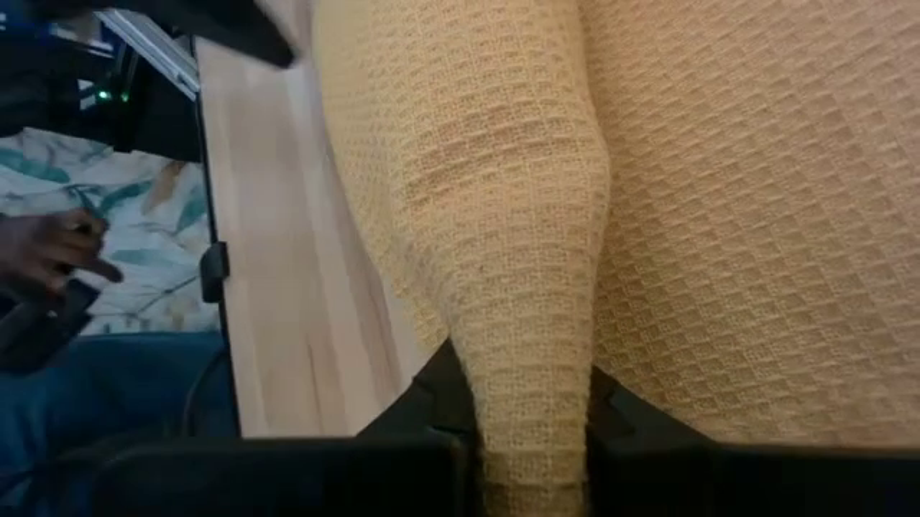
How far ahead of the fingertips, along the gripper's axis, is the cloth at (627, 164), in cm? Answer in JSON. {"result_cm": 2}
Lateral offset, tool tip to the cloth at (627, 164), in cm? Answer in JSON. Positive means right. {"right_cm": 3}
